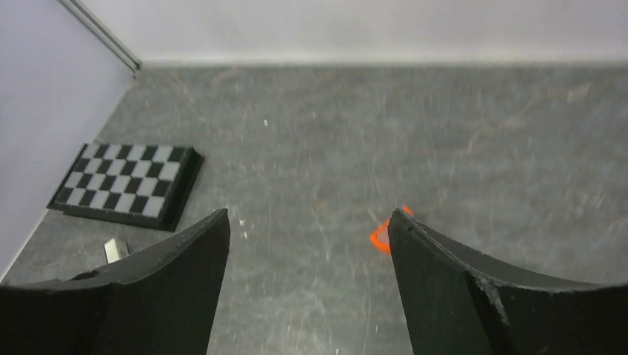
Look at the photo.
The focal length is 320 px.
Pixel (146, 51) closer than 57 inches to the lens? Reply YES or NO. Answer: YES.
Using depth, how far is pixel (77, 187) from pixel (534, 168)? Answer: ~32.1 inches.
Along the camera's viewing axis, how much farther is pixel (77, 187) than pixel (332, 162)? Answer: ~4.7 inches.
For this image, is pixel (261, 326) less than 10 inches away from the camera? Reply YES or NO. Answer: NO.
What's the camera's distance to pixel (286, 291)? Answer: ~18.0 inches.
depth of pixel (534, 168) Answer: ~16.9 inches.
